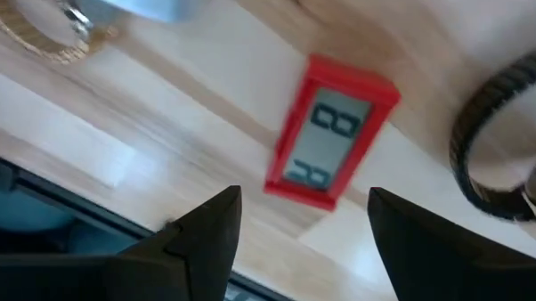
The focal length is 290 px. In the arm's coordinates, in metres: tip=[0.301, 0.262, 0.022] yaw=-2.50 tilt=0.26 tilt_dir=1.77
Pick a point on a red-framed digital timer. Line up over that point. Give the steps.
Red-framed digital timer: pixel (329, 133)
Going straight down, the gripper lands at: (307, 168)
Gap right in the picture ≈ 0.007 m
Gap up in the picture ≈ 0.018 m
Picture right, in the arm's axes = (cos(yaw), sin(yaw)) = (cos(-2.50), sin(-2.50)) = (-0.801, -0.598)
Picture up, in the arm's axes = (-sin(yaw), cos(yaw)) = (0.598, -0.801)
Move = gap right × picture right + gap up × picture up = 0.007 × (-0.801, -0.598) + 0.018 × (0.598, -0.801) = (0.005, -0.019) m
Target = tip + move = (0.301, 0.262) + (0.005, -0.019) = (0.306, 0.243) m
Distance to move = √(0.005² + (-0.019)²) = 0.01965 m
Lined up already (within 0.02 m)? 0.01965 < 0.02, so yes
